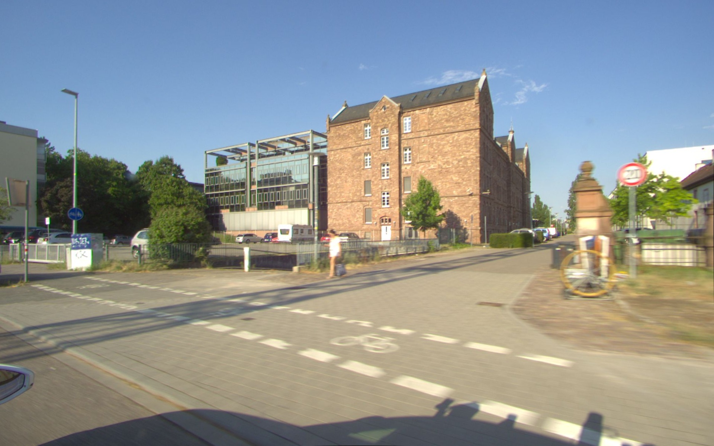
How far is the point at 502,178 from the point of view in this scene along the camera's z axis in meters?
60.9

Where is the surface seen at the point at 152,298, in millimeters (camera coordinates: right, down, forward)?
(-5152, 1664, 9175)

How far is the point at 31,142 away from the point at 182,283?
56367mm

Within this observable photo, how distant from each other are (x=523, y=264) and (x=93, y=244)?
64.1 feet

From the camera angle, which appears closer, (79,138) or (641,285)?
(641,285)

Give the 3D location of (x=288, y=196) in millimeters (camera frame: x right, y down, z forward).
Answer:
(-11176, -5177, 59058)

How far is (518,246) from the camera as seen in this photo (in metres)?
32.6

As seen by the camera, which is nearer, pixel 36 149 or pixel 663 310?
pixel 663 310

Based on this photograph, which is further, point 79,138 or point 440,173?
point 440,173

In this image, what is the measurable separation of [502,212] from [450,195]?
64.4 feet

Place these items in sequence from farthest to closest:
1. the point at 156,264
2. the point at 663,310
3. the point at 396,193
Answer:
the point at 396,193, the point at 156,264, the point at 663,310

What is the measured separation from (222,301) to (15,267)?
60.1 feet

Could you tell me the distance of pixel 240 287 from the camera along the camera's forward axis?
35.5 ft

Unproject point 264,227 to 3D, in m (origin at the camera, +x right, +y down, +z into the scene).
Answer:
(-15.63, -0.41, 61.60)

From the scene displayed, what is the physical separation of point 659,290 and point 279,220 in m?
55.3

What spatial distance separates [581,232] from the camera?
1217 centimetres

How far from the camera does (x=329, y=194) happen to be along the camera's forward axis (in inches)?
2167

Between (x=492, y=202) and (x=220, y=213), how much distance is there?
155 feet

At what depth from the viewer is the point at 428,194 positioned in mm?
38997

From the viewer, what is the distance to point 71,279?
43.6 ft

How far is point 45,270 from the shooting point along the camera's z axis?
55.9 feet

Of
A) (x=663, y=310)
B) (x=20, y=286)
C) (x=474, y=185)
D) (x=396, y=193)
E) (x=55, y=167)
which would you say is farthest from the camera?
(x=55, y=167)

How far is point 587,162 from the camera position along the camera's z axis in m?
12.2
